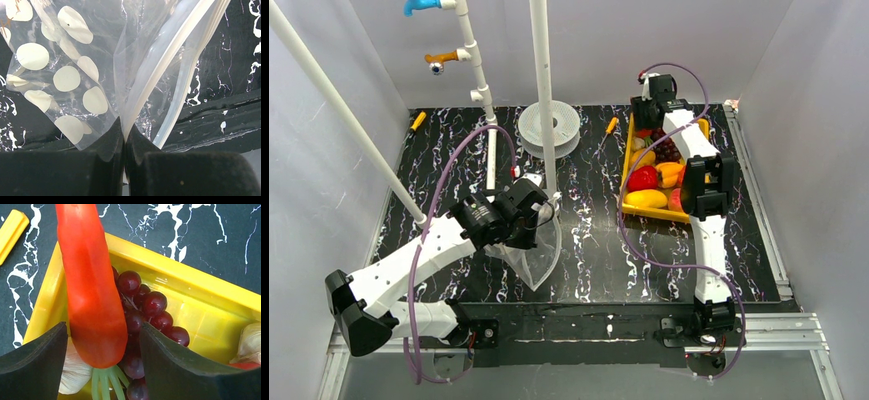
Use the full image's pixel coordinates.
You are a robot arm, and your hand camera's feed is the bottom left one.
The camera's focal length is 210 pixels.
The distance from the camera to the orange carrot at (91, 278) is 11.2 cm.
The camera sees the surface at (88, 269) at a depth of 10.9 cm.
Looking through the camera, the surface at (153, 354) is about 10.8 cm away.
The camera's distance to the surface at (239, 252) comes out to 22.2 cm.
A string stretched from the surface at (84, 273) to the orange carrot at (91, 278) would measure 0.5 cm.
In this image, the depth of the surface at (84, 273) is roughly 11.0 cm.
The distance between the lens and the surface at (109, 323) is 13.1 cm.
